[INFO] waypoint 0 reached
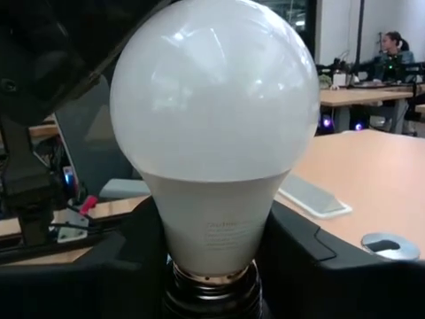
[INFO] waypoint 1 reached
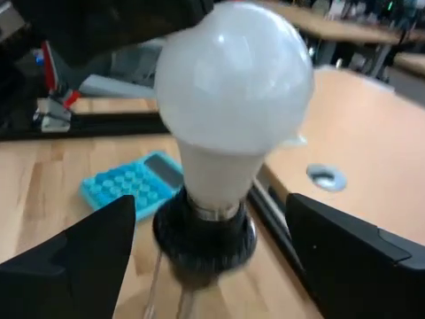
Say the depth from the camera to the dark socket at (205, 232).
0.139 m

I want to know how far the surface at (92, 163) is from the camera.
0.499 m

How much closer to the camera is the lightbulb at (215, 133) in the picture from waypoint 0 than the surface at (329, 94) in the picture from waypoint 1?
0.991 m

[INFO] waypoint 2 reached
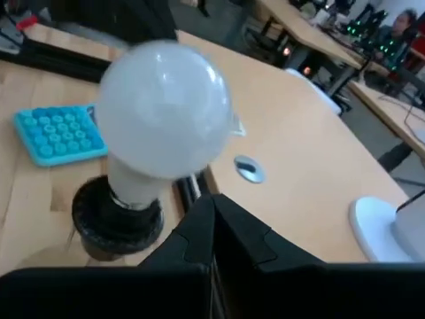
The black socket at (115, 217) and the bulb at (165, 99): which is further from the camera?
The black socket

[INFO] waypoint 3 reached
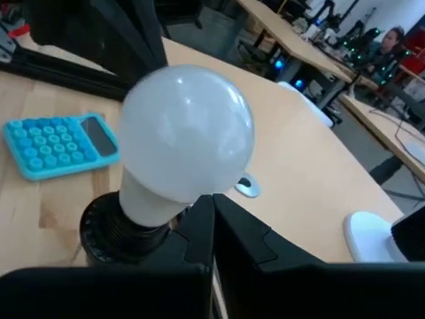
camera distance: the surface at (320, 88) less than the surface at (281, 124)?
No

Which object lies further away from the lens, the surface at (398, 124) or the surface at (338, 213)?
The surface at (398, 124)

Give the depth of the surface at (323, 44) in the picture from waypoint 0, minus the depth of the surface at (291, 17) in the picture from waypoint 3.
0.650 m

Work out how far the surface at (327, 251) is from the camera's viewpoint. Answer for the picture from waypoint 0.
0.066 m

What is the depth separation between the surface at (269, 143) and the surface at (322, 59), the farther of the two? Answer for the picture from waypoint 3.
1.969 m

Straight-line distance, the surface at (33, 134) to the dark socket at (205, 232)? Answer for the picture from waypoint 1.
0.509 m

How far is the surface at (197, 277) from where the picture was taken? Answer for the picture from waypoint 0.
0.088 m

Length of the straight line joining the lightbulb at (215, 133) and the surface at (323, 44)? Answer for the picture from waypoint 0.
4.672 m

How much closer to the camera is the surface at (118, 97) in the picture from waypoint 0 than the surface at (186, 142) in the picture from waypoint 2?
0.061 m

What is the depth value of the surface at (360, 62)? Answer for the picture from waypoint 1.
3.043 m

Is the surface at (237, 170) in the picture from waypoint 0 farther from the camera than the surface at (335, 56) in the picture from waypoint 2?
No

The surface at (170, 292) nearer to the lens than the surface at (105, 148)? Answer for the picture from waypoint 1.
Yes

